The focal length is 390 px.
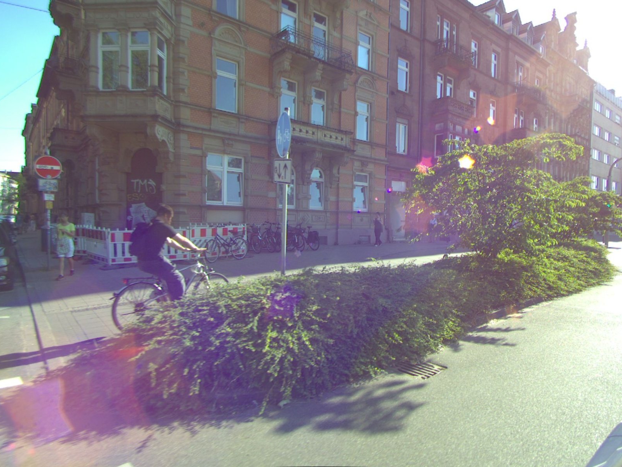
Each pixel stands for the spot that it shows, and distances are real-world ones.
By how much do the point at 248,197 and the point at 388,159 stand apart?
29.7 ft

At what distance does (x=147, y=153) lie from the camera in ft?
48.8

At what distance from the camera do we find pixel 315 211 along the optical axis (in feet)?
61.8

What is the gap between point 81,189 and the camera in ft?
65.7

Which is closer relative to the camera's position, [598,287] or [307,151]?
[598,287]

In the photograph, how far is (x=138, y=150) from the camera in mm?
14941

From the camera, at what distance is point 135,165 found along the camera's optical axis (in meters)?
15.0

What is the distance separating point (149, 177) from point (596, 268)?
595 inches

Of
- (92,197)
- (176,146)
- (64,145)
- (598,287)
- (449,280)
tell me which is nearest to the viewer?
(449,280)

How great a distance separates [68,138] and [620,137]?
62.2 meters

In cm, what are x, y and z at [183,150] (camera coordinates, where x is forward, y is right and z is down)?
(1465, -477, -299)

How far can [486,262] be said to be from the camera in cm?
795

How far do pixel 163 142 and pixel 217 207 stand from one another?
10.2 ft

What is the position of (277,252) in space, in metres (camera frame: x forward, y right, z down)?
(14.47, -1.24, 0.68)

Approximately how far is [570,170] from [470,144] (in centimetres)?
3725

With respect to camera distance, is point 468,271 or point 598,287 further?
point 598,287

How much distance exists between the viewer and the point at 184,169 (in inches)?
578

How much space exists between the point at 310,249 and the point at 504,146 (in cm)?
865

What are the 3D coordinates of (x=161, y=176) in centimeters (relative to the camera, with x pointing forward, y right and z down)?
(1485, -568, -208)

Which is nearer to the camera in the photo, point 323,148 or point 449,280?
point 449,280

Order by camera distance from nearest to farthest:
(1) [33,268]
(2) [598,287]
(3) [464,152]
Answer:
(3) [464,152] < (2) [598,287] < (1) [33,268]

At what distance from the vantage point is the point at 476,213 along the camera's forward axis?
8.27m

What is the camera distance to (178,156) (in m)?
14.6
